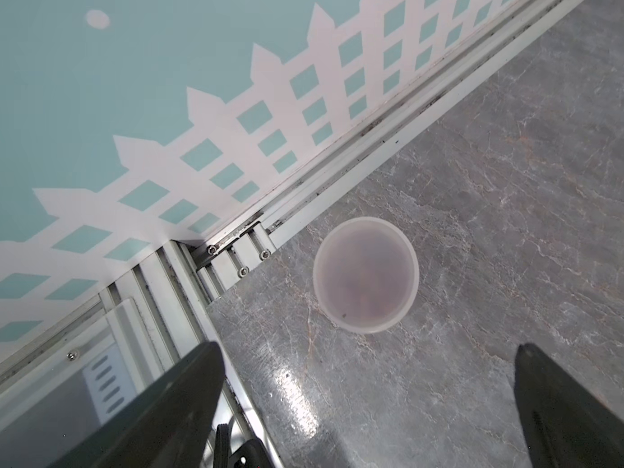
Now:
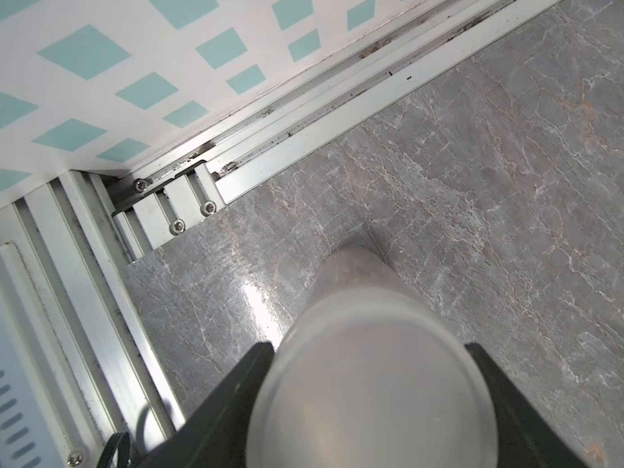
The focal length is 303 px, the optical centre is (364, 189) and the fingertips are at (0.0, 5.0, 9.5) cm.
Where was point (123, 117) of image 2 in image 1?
[210, 195]
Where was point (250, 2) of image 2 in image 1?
[290, 112]
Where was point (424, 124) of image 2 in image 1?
[412, 169]
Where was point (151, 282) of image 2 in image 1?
[229, 312]
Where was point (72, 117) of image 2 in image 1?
[183, 197]
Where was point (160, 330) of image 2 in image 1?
[237, 348]
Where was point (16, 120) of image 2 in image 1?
[156, 202]
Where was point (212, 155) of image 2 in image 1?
[264, 218]
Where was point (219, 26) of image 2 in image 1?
[271, 129]
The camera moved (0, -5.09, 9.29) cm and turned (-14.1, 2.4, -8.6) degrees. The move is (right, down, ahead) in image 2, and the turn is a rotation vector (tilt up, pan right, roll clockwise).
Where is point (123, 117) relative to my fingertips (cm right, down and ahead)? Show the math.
In image 1: (210, 195)
Lens distortion: small
Without the rotation = (210, 195) rotated by (14.1, -2.4, 8.6) degrees = (194, 93)
Parallax in x = 194 − 123 = 71 px
Pixels from centre = 194 − 364 = -170 px
Depth = (focal length × move right − pixels from centre × move ahead) / parallax = (303 × 0 − (-170) × 9.29) / 71 = (0 − (-1579.3)) / 71 = 1579.3 / 71 = 22.2 cm
Right of the camera ≈ -17.7 cm
Down from the camera ≈ -5.0 cm
From the fingertips = (right, down, depth) − fingertips = (-17.7, -5.0, 22.2) − (0.0, 5.0, 9.5) = (-17.7, -10.0, 12.7) cm
Is that point where the fingertips would close? no
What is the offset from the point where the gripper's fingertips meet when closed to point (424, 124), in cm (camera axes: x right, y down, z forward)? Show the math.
In image 1: (412, 169)
Lens distortion: small, but non-square pixels can throw off triangulation
Depth ≈ 25.6 cm
Right of the camera ≈ 5.1 cm
Down from the camera ≈ -5.1 cm
From the fingertips = (right, down, depth) − fingertips = (5.1, -5.1, 25.6) − (0.0, 5.0, 9.5) = (5.1, -10.1, 16.1) cm
Is that point where the fingertips would close? no
